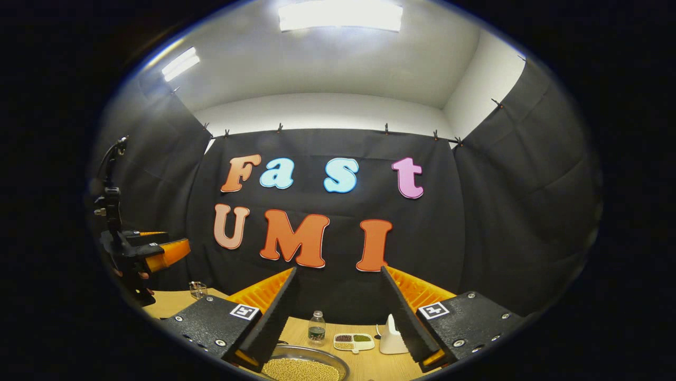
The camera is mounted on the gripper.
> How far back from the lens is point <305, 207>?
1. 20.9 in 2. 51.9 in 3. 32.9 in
3
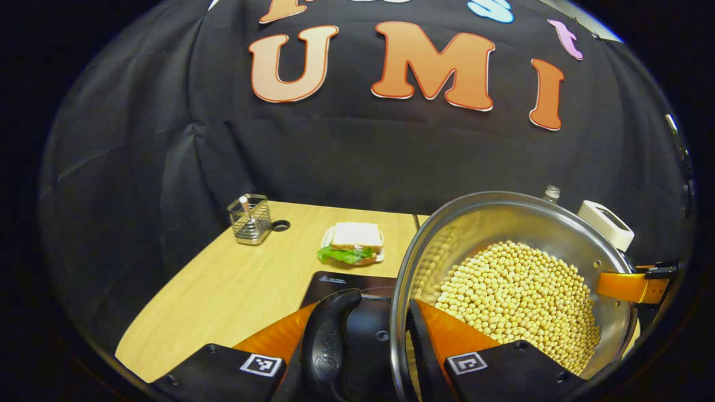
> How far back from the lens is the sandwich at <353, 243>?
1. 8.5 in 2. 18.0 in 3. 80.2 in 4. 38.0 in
2
